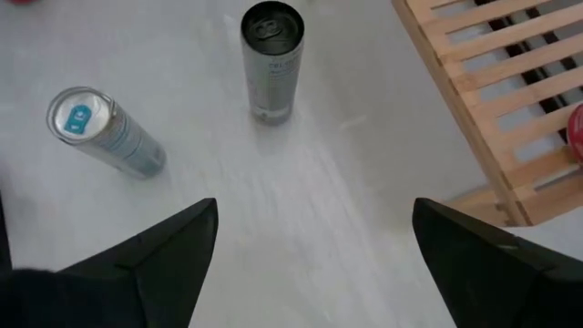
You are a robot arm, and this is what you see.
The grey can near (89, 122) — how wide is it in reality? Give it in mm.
52 mm

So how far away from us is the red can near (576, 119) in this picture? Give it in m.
0.224 m

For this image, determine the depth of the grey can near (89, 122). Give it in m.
0.245 m

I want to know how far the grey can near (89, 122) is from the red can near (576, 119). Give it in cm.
38.7 cm

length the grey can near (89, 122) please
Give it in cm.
13.6 cm

